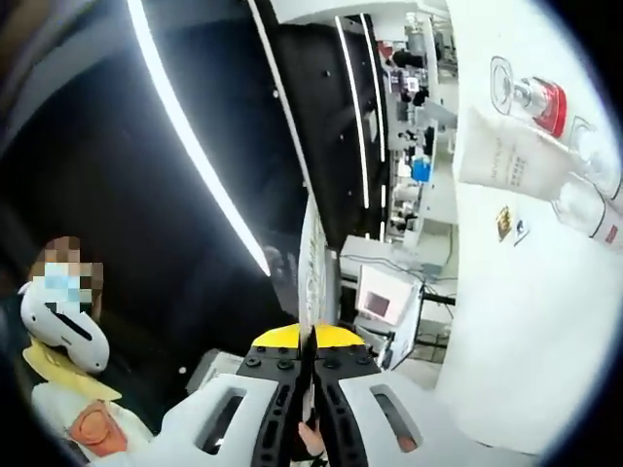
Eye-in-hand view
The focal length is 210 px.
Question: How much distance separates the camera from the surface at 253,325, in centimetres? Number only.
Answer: 286

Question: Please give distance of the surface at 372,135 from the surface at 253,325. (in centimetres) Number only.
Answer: 541

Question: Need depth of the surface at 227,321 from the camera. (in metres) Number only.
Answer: 2.43

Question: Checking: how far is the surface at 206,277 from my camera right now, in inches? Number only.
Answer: 84

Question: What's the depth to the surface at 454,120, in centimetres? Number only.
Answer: 134

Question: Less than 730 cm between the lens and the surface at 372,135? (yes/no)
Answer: yes

